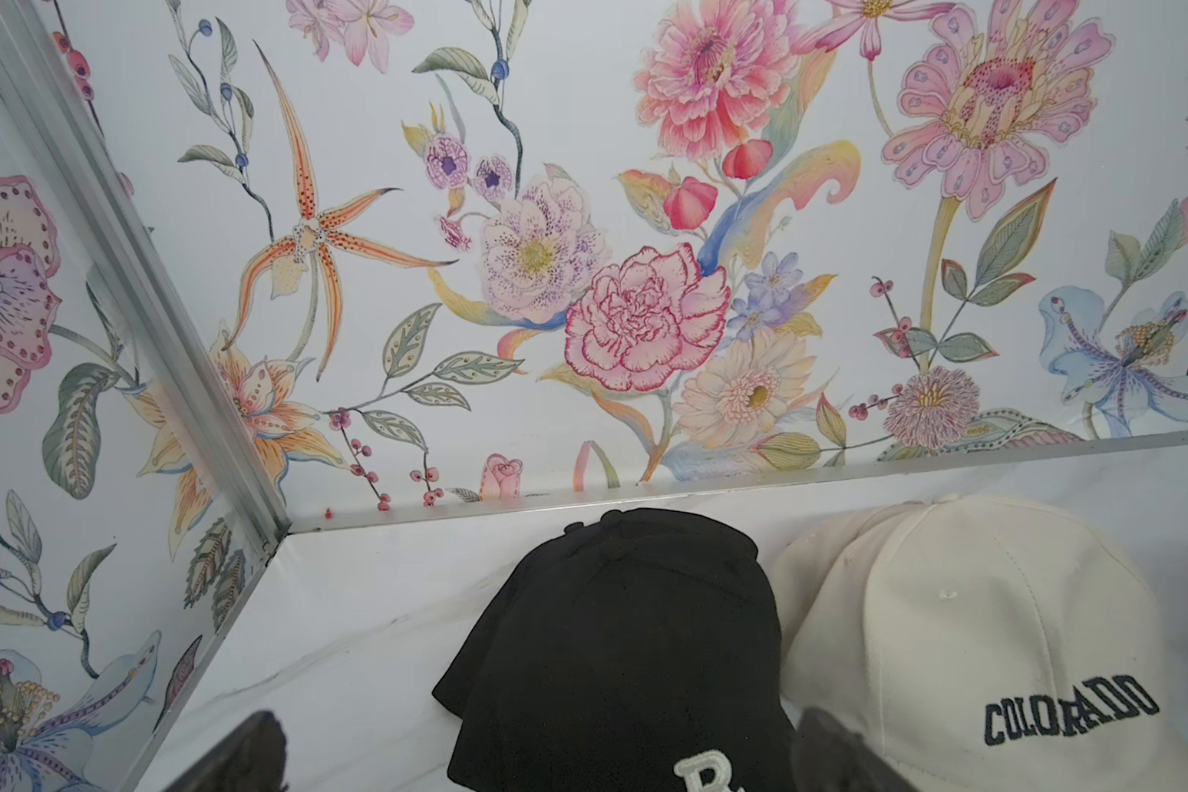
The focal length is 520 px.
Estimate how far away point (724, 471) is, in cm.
56.5
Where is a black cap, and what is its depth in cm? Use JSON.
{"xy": [612, 679], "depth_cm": 24.8}
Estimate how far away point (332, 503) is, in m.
0.60
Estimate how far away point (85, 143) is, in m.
0.41
